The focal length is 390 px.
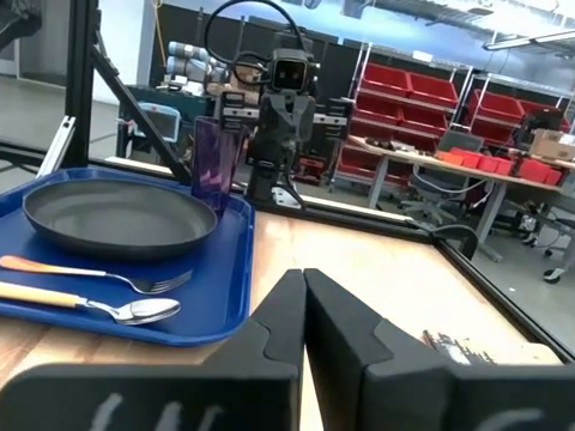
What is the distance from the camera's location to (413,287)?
57.3cm

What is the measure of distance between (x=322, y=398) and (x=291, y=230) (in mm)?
597

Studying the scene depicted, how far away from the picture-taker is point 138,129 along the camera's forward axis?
2530 mm

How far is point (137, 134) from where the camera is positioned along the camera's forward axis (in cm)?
256.8

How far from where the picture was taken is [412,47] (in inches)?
181.58

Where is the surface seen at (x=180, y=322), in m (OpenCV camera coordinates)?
(-0.104, 0.104, 0.368)

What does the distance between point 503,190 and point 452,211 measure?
0.52m

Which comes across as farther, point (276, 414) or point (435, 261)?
point (435, 261)

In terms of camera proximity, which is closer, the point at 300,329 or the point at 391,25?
the point at 300,329

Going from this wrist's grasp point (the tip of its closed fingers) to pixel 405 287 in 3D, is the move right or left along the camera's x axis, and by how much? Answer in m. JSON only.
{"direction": "right", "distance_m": 0.165}

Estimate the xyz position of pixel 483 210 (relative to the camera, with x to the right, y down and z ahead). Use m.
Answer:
(1.861, -0.050, 3.798)

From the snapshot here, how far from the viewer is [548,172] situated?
334.9 centimetres

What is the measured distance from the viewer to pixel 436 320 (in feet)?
1.63

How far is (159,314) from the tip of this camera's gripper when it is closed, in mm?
274

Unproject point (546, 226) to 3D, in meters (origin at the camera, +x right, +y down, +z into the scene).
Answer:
(2.361, 0.105, 3.657)

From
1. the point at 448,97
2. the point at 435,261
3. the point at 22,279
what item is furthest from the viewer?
the point at 448,97

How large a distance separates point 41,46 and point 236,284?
17.517 feet

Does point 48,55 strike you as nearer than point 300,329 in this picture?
No

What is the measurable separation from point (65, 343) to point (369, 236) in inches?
22.01

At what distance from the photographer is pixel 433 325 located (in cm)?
48.6

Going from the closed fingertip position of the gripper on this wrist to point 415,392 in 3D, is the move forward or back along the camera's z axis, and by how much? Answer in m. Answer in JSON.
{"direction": "back", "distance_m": 0.066}

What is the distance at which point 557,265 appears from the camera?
344.3 centimetres

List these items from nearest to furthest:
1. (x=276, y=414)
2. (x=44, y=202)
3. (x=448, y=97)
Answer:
1. (x=276, y=414)
2. (x=44, y=202)
3. (x=448, y=97)

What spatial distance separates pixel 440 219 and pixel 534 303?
1.21 metres

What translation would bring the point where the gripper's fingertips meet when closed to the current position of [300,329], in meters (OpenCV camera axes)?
(-0.001, 0.001, -0.041)

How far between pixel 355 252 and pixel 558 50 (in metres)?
5.41

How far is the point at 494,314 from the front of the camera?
55.4 cm
